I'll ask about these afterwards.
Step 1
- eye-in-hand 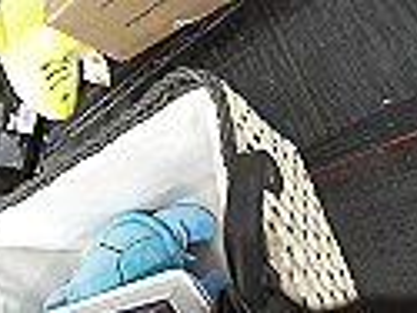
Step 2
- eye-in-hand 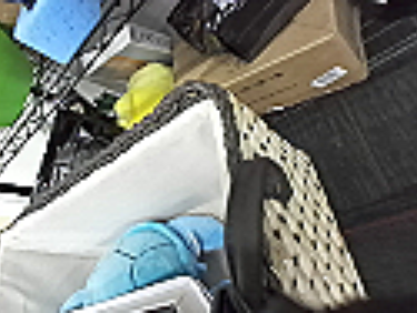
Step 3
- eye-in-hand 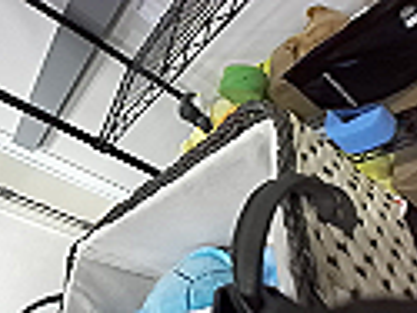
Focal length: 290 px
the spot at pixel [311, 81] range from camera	19 inches
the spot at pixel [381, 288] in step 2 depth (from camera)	23 inches
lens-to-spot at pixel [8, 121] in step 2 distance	20 inches
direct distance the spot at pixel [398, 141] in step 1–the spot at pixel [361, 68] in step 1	5 inches
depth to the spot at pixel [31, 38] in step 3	35 inches
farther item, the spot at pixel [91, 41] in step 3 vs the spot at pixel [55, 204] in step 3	The spot at pixel [55, 204] in step 3
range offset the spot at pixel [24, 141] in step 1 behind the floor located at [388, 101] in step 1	6 inches
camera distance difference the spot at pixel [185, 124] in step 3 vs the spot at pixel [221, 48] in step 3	14 inches
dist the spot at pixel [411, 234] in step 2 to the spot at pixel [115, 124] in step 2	29 inches
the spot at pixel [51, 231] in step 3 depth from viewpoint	108 inches
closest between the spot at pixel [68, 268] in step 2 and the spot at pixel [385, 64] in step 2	The spot at pixel [68, 268] in step 2
